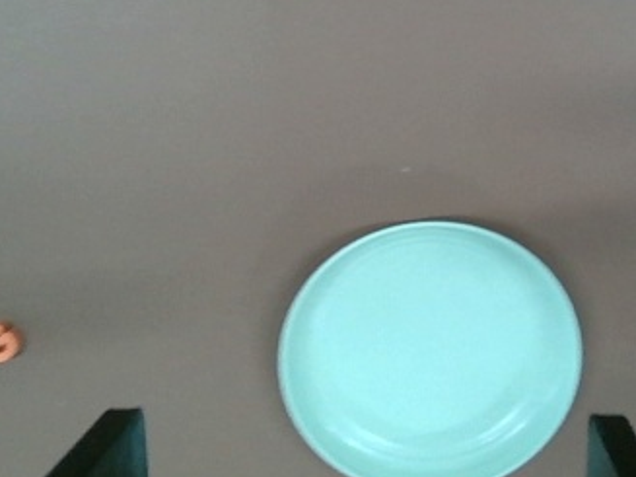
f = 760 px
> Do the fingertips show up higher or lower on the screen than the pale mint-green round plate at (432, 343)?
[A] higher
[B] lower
B
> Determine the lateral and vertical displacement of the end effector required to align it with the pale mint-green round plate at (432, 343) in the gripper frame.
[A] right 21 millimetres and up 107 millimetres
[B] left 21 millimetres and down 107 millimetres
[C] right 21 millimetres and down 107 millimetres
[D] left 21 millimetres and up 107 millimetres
C
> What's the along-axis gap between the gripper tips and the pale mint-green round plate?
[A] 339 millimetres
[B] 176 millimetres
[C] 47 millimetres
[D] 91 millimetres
A
